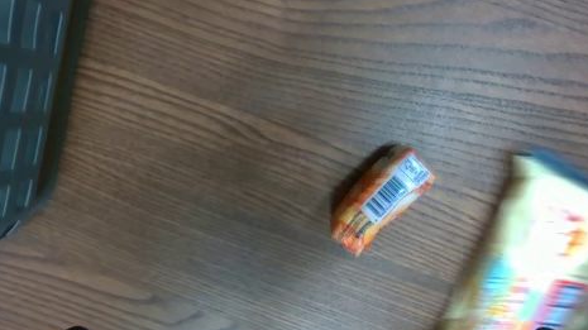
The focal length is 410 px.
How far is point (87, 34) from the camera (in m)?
0.30
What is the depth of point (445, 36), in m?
0.28
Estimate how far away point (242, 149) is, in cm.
30.5
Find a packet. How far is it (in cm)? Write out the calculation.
Position in the image: (397, 180)
Edges: (335, 239), (418, 159)
Size in the image = sqrt((418 - 335)^2 + (239 - 159)^2) = 115 px
Actual size ≈ 7.1 cm
Depth = focal length * actual size / size in the image = 410 * 7.1 / 115 = 25.3 cm
